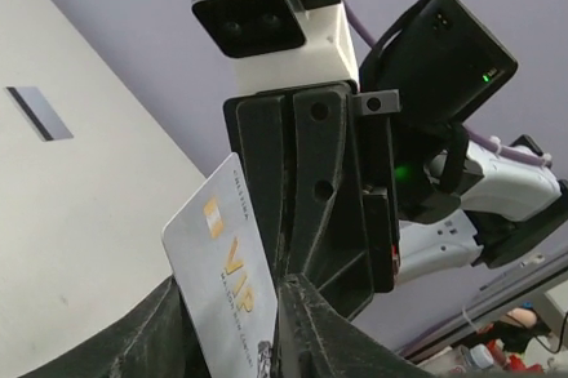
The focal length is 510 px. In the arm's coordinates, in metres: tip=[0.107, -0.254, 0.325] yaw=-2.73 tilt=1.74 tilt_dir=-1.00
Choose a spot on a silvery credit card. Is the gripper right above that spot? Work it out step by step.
Silvery credit card: pixel (212, 241)
Going straight down, the gripper lands at: (228, 291)
Gap right in the picture ~ -0.013 m
Gap up in the picture ~ 0.005 m
Picture right, in the arm's axes = (cos(yaw), sin(yaw)) = (cos(-2.73), sin(-2.73)) = (-0.916, -0.400)
Picture up, in the arm's axes = (-sin(yaw), cos(yaw)) = (0.400, -0.916)
Move = gap right * picture right + gap up * picture up = -0.013 * (-0.916, -0.400) + 0.005 * (0.400, -0.916) = (0.014, 0.001) m
Goal = tip + move = (0.107, -0.254) + (0.014, 0.001) = (0.121, -0.253) m
Length of the move = sqrt(0.014**2 + 0.001**2) = 0.014 m
Lined up (within 0.02 m)? 0.014 < 0.02, so yes
